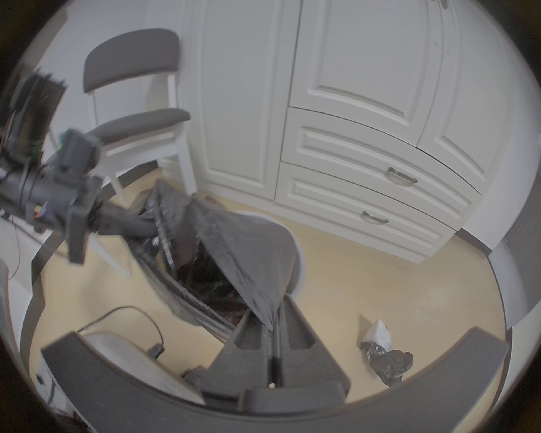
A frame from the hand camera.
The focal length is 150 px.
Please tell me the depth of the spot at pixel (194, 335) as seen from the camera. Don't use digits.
twenty-nine centimetres
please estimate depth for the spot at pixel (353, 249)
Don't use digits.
fifty-seven centimetres
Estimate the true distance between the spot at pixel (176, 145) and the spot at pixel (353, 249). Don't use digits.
seventy centimetres
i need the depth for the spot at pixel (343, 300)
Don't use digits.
forty-one centimetres
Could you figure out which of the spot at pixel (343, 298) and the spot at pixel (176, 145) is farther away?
the spot at pixel (343, 298)
